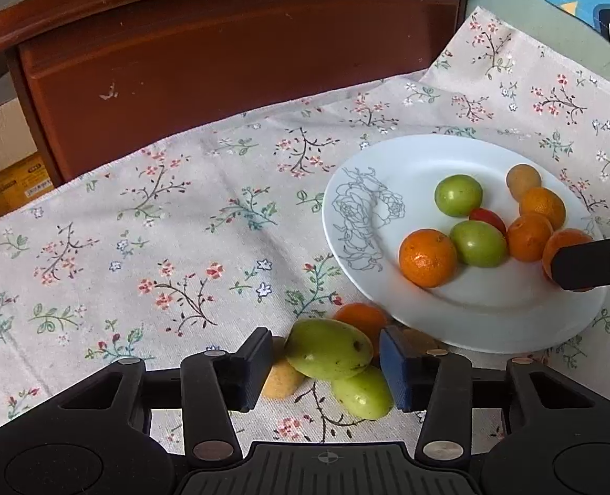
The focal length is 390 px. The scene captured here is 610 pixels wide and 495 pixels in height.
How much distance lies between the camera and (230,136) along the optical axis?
1.055 feet

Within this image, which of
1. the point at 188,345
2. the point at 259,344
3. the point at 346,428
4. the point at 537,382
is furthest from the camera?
the point at 188,345

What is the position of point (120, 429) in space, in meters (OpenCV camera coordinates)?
(-0.037, 0.035, 0.065)

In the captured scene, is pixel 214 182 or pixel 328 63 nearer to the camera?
pixel 214 182

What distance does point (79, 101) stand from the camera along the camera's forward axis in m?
0.26

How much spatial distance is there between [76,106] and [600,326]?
1.339 ft

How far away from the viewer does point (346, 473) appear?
2.15 inches

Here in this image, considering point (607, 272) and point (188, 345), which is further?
point (188, 345)

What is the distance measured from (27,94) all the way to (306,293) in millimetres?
264

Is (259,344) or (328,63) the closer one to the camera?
(259,344)

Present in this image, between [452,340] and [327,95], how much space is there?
10.85 inches

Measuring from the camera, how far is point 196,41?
0.898ft

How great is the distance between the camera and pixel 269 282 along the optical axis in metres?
0.23

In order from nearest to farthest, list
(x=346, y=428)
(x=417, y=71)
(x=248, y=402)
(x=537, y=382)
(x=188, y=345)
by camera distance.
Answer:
1. (x=537, y=382)
2. (x=248, y=402)
3. (x=346, y=428)
4. (x=188, y=345)
5. (x=417, y=71)

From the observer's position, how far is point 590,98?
27.7 cm

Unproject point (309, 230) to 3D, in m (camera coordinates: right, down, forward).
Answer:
(0.003, -0.011, 0.259)

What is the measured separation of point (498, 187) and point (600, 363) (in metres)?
0.16

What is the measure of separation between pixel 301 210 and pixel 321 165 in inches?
2.12

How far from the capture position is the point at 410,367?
105mm

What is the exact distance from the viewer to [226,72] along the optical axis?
1.007 feet

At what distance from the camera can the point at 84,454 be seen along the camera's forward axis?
0.06 metres

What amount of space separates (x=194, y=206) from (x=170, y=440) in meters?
0.17

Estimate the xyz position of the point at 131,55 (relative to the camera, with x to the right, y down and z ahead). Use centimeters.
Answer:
(-13.6, -14.6, 25.4)
